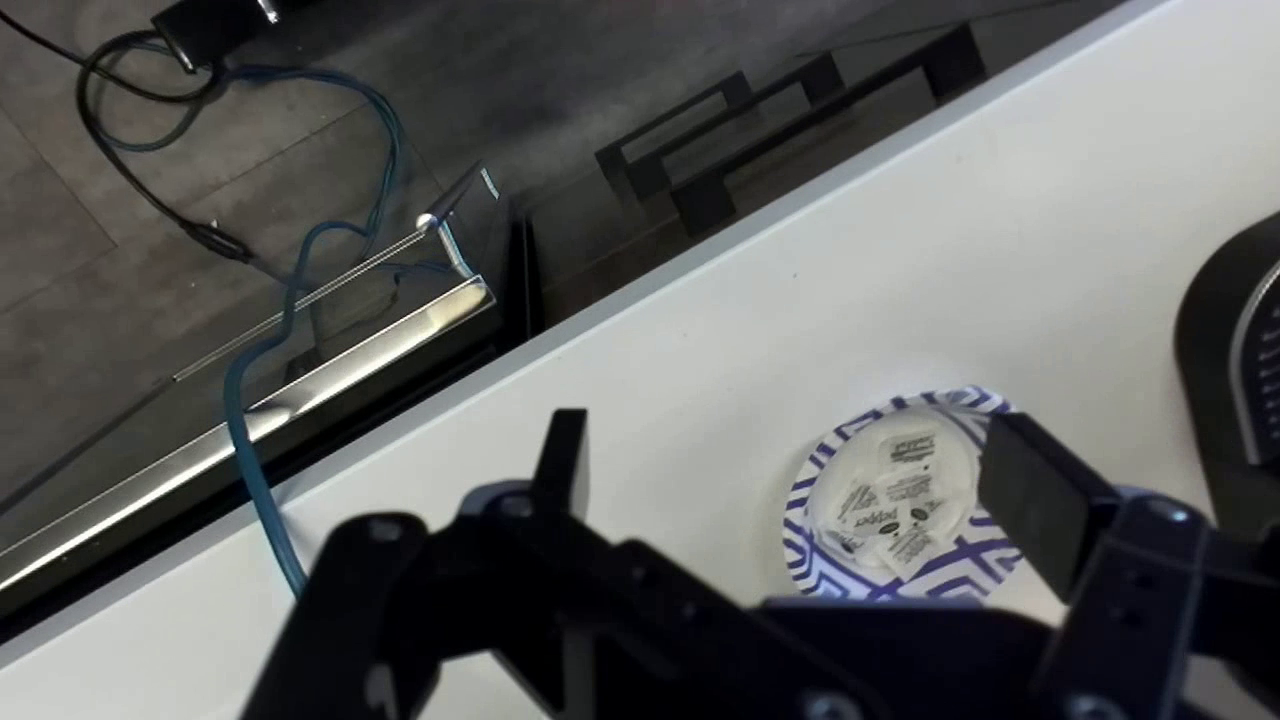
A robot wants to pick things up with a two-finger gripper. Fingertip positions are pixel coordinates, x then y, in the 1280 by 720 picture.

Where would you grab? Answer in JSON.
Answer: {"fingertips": [[260, 553], [311, 524]]}

